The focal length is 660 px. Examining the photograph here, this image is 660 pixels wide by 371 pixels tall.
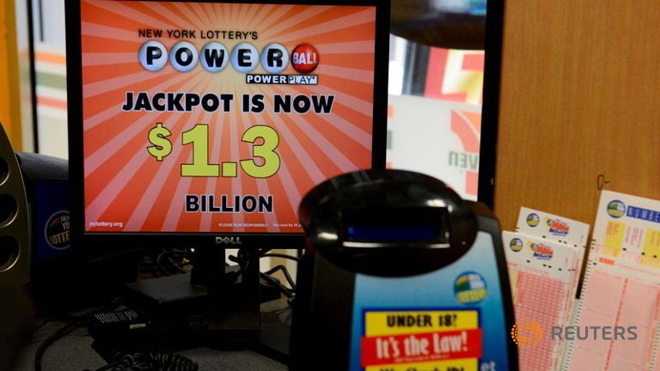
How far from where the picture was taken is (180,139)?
3.29ft

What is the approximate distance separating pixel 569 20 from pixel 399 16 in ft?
5.17

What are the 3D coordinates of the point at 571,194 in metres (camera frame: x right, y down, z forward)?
(0.30, 0.01, 0.84)

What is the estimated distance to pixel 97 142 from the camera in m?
1.00

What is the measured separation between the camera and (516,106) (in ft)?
2.86

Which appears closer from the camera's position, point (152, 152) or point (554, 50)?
point (554, 50)

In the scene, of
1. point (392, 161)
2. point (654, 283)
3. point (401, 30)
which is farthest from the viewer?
point (392, 161)

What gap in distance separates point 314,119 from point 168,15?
0.27 m

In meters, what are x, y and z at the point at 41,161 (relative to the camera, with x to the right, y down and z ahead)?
(-0.48, -0.04, 1.10)

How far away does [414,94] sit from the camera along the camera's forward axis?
3688 mm

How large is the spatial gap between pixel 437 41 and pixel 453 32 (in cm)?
31

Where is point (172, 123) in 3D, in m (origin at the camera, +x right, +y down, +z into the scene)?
(-0.24, -0.09, 1.00)

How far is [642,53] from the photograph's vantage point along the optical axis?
783 mm

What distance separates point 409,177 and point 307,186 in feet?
1.66

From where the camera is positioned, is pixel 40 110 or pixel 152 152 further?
pixel 40 110

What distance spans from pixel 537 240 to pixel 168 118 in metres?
0.56

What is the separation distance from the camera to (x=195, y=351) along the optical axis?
1.00m

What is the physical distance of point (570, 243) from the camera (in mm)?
820

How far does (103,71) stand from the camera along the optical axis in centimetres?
99

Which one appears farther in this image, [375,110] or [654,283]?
[375,110]

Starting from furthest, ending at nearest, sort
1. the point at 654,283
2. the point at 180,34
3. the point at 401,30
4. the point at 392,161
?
the point at 392,161
the point at 401,30
the point at 180,34
the point at 654,283

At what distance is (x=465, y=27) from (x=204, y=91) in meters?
1.57

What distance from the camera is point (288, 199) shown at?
40.2 inches
